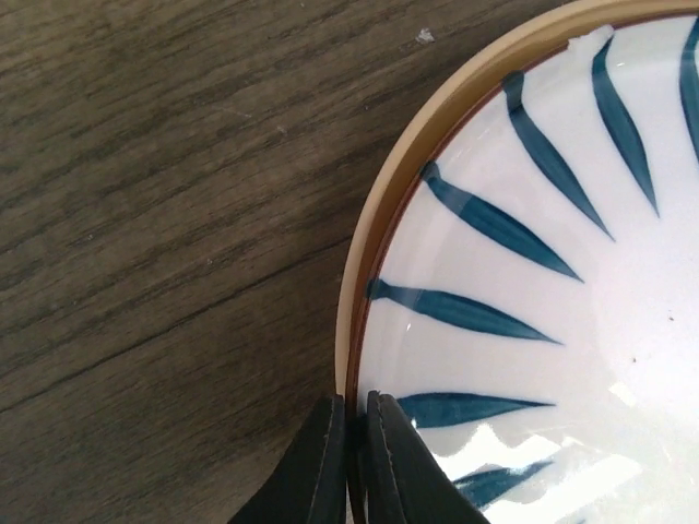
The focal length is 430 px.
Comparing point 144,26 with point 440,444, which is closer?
point 440,444

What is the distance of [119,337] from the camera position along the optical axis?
0.13 meters

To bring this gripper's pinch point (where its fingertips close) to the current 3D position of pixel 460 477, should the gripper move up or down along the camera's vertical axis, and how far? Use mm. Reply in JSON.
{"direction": "down", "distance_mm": 21}

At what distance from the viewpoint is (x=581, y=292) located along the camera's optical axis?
122 millimetres

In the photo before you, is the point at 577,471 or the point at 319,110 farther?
the point at 319,110

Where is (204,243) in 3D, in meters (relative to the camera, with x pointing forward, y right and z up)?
(0.131, -0.046, 0.007)

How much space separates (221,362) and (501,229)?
0.298 ft

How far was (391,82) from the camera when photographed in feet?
0.46

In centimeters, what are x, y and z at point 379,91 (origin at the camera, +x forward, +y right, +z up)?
(13.9, 0.8, 5.7)

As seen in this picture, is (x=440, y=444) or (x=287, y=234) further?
(x=287, y=234)

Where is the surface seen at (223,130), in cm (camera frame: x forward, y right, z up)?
(13.5, -4.1, 4.3)

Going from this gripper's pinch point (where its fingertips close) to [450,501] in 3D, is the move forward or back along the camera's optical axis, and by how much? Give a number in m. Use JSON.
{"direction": "back", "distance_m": 0.041}

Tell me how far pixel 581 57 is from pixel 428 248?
6.9cm

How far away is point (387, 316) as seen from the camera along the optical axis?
112 mm

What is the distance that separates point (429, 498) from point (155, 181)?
0.12m

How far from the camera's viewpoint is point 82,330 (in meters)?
0.13

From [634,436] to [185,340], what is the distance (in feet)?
0.44

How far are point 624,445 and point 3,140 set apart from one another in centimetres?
20.5

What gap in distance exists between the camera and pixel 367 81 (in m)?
0.14

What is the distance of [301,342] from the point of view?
13.1 centimetres

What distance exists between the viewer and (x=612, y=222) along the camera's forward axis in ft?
0.40

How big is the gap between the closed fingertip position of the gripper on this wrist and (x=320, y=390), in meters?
0.04

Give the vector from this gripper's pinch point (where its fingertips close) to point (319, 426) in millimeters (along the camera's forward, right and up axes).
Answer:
(-19, -7, 6)

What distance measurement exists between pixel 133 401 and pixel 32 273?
0.05 meters

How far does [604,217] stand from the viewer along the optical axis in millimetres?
123
